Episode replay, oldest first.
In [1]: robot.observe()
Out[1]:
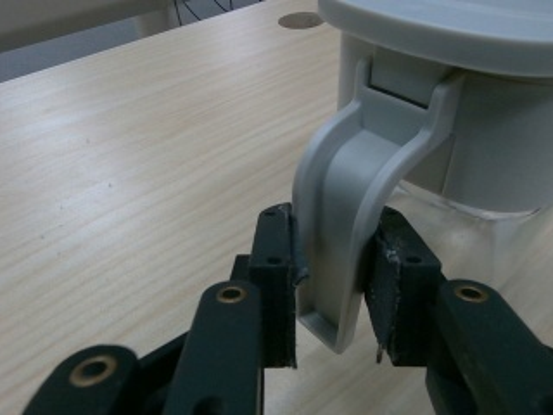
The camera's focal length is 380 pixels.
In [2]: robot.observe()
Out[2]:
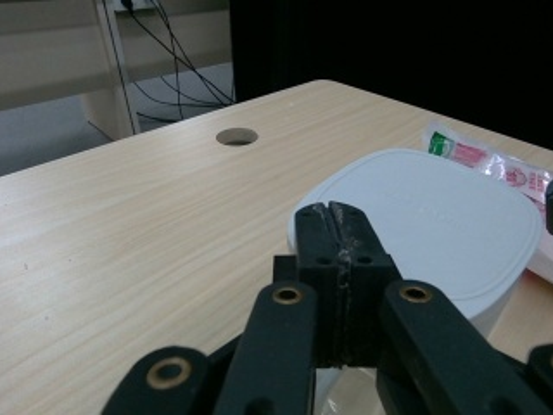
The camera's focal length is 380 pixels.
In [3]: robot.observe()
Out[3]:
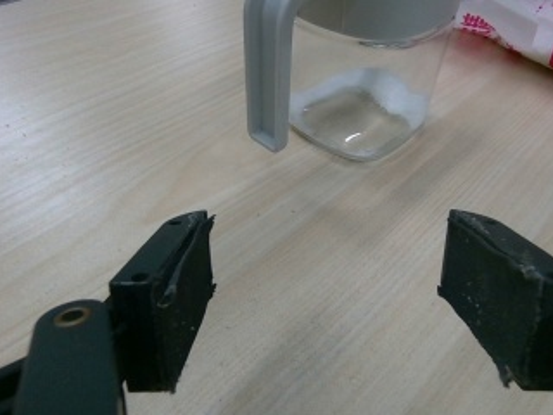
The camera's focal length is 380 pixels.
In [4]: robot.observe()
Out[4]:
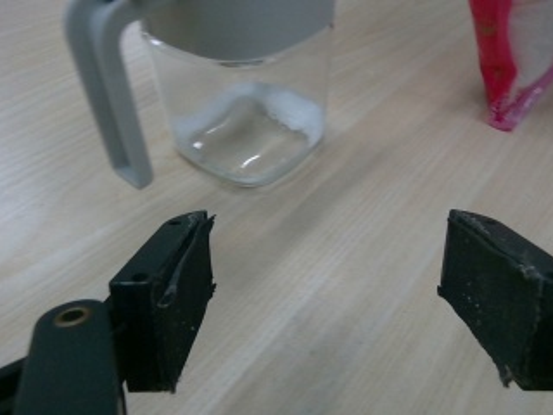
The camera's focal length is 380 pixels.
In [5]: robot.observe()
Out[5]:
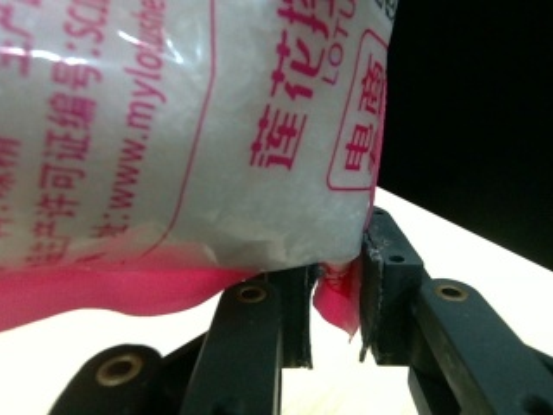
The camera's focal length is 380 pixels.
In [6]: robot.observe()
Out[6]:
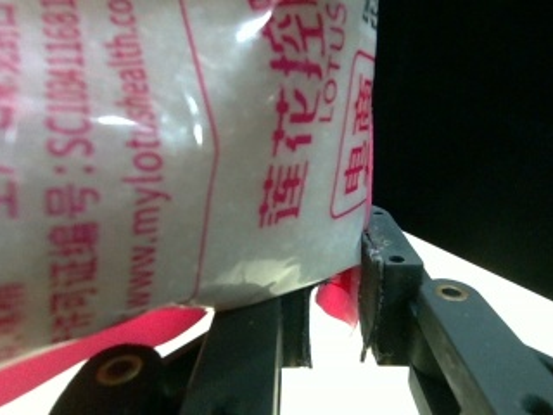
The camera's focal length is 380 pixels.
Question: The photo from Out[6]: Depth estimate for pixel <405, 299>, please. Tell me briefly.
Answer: Approximately 7.5 centimeters.

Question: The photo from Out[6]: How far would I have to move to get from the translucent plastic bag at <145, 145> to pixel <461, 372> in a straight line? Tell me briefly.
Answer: About 5.4 centimeters.

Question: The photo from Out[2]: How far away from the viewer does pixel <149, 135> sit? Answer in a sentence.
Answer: Its depth is about 45.7 centimeters.

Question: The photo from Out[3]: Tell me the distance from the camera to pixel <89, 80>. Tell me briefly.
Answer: Close to 27.7 centimeters.

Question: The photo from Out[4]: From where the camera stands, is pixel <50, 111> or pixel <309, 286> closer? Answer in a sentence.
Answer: Pixel <309, 286> sits closer.

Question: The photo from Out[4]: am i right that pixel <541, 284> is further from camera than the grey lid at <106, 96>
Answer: nope

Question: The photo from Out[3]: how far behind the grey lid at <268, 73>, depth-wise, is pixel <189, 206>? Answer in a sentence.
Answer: The gap is 3.5 centimeters.

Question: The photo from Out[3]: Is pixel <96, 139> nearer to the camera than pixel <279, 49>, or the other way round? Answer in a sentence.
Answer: The closer one is pixel <279, 49>.

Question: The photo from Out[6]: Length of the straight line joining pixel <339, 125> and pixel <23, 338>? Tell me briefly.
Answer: Straight line: 5.5 centimeters.

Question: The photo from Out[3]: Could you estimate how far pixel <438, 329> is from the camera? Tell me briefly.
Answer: Maybe 13.8 centimeters.

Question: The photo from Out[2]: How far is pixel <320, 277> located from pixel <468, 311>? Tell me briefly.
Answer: Around 3.8 centimeters, point to point.

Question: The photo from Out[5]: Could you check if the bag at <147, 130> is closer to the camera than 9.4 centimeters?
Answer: yep

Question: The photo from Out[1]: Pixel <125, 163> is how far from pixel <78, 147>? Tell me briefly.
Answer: About 4.3 centimeters.

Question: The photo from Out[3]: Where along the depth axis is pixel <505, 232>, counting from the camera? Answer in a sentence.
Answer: I'd estimate 8.2 centimeters.

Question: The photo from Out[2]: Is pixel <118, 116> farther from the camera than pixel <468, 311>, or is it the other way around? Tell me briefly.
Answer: pixel <118, 116>

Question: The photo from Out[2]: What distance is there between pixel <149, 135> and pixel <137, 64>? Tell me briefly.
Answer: ~119.8 centimeters

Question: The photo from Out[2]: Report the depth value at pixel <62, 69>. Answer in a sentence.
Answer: Pixel <62, 69> sits about 135.6 centimeters away.

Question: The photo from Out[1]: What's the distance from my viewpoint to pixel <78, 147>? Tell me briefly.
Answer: About 25.6 centimeters from the camera.

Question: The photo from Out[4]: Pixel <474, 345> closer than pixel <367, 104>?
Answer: yep

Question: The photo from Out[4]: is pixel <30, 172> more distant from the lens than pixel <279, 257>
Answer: yep

